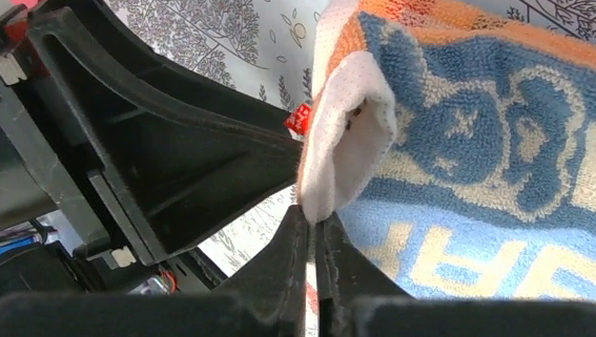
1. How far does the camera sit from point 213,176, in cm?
Looking through the camera, point 213,176 is about 19.2 centimeters away.
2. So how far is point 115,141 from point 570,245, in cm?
Point 115,141 and point 570,245 sit about 16.4 centimeters from each other.
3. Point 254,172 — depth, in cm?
From where the picture was taken, point 254,172 is about 19.9 centimeters away.
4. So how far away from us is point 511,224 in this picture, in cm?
The depth of point 511,224 is 15.7 centimeters.
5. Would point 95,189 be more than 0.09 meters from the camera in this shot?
yes
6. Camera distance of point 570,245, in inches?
The depth of point 570,245 is 6.1 inches.
